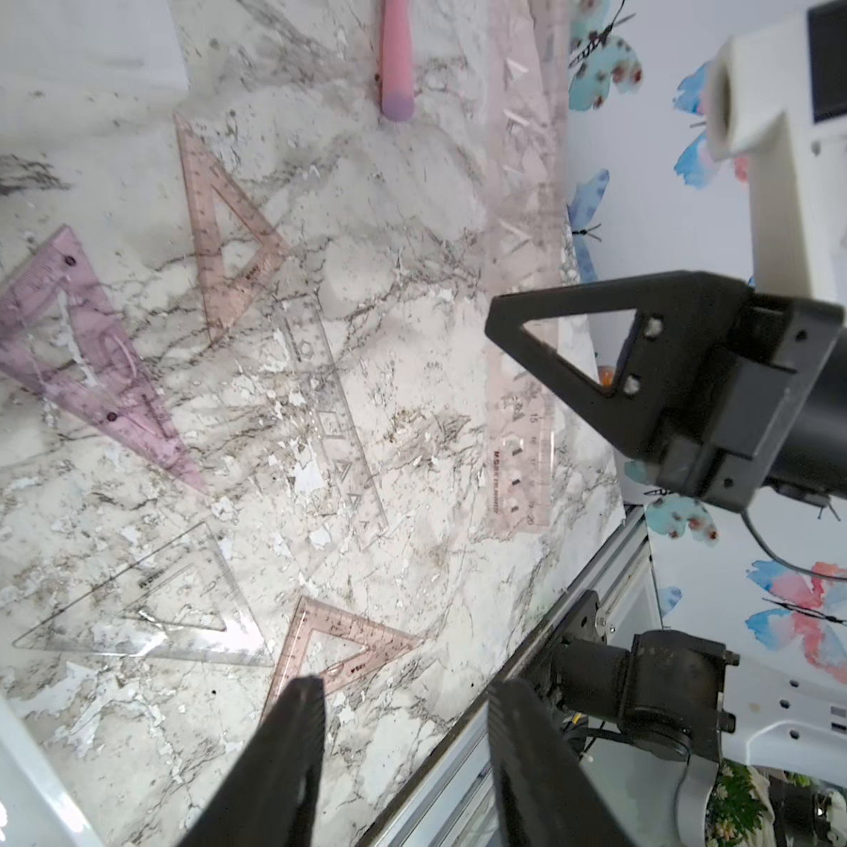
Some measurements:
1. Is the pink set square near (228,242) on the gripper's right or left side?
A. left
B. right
A
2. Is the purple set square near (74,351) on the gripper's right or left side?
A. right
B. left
B
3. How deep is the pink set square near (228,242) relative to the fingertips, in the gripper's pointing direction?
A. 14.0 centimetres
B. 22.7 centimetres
B
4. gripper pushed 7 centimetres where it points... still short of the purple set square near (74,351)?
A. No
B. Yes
B
